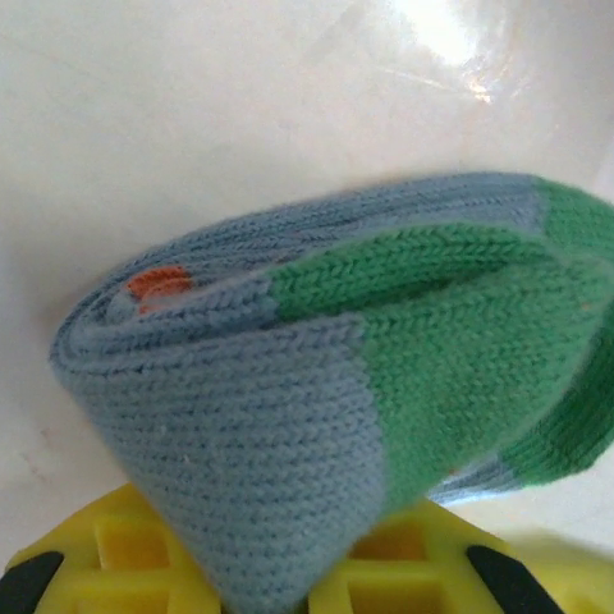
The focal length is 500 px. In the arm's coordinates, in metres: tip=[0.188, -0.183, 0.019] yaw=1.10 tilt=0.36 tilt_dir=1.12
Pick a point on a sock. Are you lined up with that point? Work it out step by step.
Sock: pixel (293, 370)
Spot straight below the gripper: (250, 467)
Gap right in the picture ~ -0.005 m (measured in the arm's xy plane; from this camera angle, the point appears right of the landing spot)
Gap up in the picture ~ 0.042 m
Picture right, in the arm's axes = (cos(yaw), sin(yaw)) = (cos(1.10), sin(1.10)) = (0.454, 0.891)
Picture up, in the arm's axes = (-sin(yaw), cos(yaw)) = (-0.891, 0.454)
Move = gap right * picture right + gap up * picture up = -0.005 * (0.454, 0.891) + 0.042 * (-0.891, 0.454) = (-0.040, 0.015) m
New position = tip + move = (0.188, -0.183) + (-0.040, 0.015) = (0.148, -0.168) m
Length of the move = sqrt((-0.040)**2 + 0.015**2) = 0.043 m
Lined up (within 0.02 m)? 0.043 >= 0.02, so no
